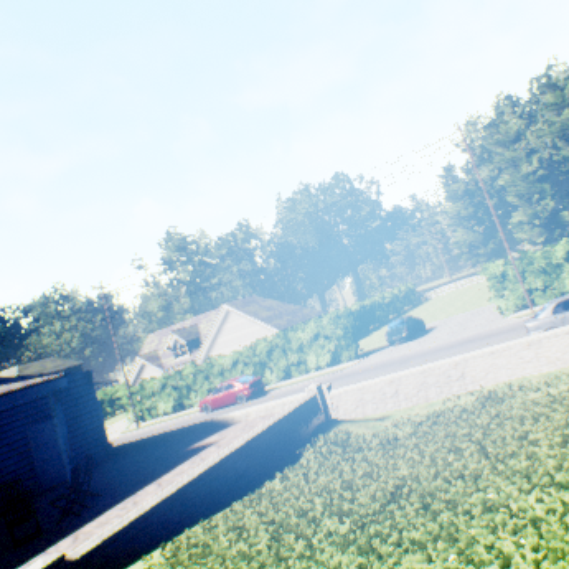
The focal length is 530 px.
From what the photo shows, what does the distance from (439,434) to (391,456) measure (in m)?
1.57

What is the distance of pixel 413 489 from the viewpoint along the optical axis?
8.64 meters

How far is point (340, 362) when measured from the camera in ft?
127

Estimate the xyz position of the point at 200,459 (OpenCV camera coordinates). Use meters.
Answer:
(-2.22, 4.72, 15.82)

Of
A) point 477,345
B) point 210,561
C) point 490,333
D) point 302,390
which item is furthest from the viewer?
point 302,390

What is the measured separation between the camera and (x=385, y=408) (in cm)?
1976

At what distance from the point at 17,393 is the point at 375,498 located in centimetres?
1077

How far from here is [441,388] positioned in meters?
18.6

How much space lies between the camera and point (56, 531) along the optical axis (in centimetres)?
1372

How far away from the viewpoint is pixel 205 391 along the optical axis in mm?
44221

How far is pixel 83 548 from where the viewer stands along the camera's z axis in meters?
10.3

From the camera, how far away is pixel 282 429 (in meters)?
16.0

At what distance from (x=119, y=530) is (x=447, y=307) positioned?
154 feet

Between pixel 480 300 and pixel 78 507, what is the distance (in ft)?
132

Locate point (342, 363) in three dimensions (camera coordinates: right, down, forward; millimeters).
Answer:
(4268, 5347, 38108)

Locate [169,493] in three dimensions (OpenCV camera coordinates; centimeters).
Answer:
(-230, 423, 1199)

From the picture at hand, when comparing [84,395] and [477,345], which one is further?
[477,345]

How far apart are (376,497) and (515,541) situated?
324 cm

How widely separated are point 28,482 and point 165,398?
25.8 m

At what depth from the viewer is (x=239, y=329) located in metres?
54.3

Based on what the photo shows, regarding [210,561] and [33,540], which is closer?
[210,561]

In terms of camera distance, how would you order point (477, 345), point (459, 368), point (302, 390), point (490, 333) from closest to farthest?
1. point (459, 368)
2. point (477, 345)
3. point (490, 333)
4. point (302, 390)

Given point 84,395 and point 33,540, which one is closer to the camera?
point 33,540
